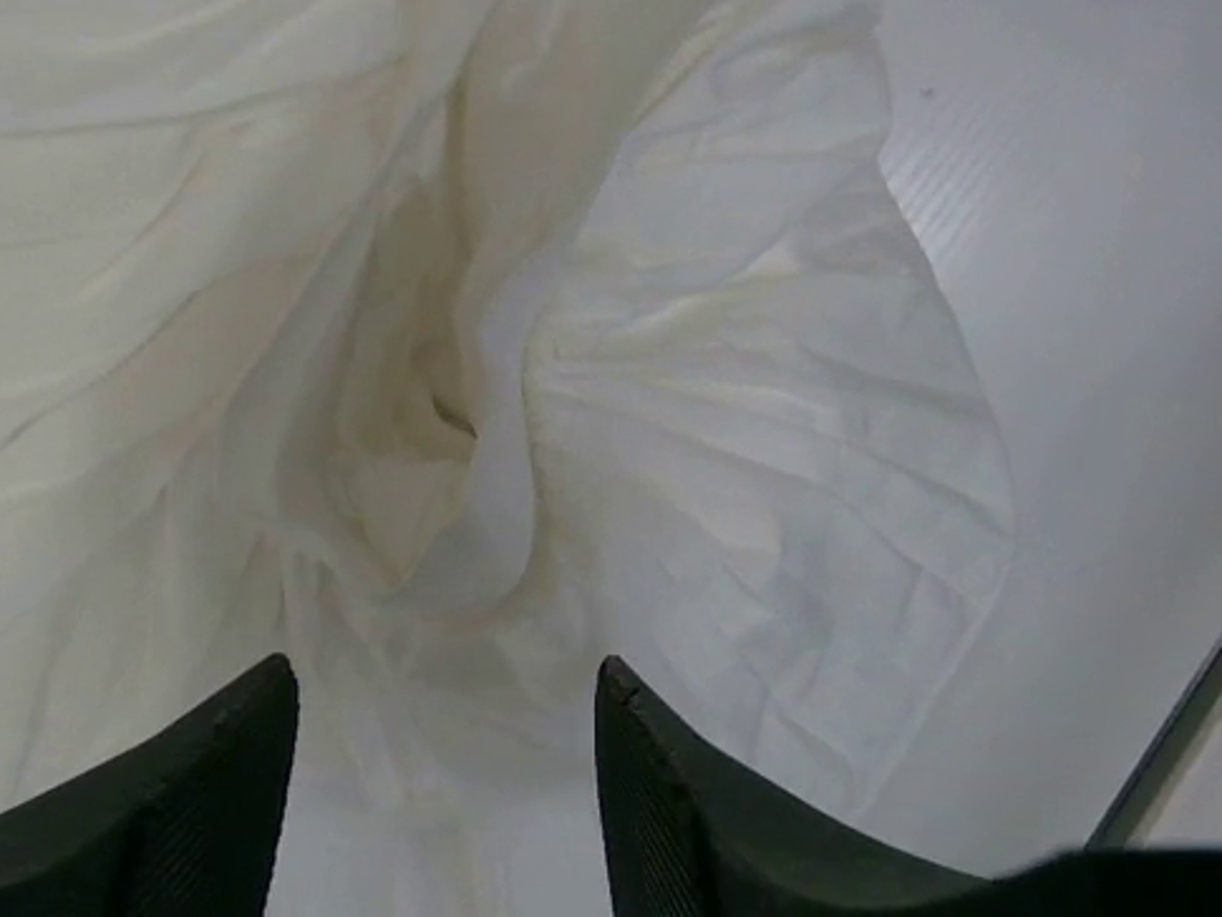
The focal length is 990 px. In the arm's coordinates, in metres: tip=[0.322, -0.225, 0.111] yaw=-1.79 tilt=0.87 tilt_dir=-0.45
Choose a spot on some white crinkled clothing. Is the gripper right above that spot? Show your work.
White crinkled clothing: at (442, 326)
Spot straight below the gripper: (355, 617)
Gap right in the image ≈ 0.020 m
Gap up in the image ≈ 0.070 m
Image right, in the arm's axes = (cos(yaw), sin(yaw)) = (cos(-1.79), sin(-1.79)) = (-0.217, -0.976)
Image up, in the arm's axes = (-sin(yaw), cos(yaw)) = (0.976, -0.217)
Move = gap right × image right + gap up × image up = 0.020 × (-0.217, -0.976) + 0.070 × (0.976, -0.217) = (0.064, -0.035) m
Target = tip + move = (0.322, -0.225) + (0.064, -0.035) = (0.386, -0.260) m
Distance to move = √(0.064² + (-0.035)²) = 0.073 m
Lined up (within 0.02 m)? 0.073 ≥ 0.02, so no
